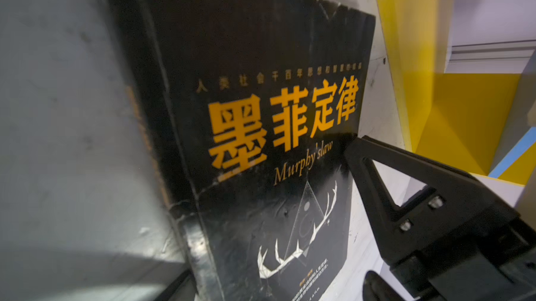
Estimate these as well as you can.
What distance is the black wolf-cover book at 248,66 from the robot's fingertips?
8.9 cm

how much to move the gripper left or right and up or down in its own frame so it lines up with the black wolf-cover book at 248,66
1.1 cm to the left; 8.6 cm up

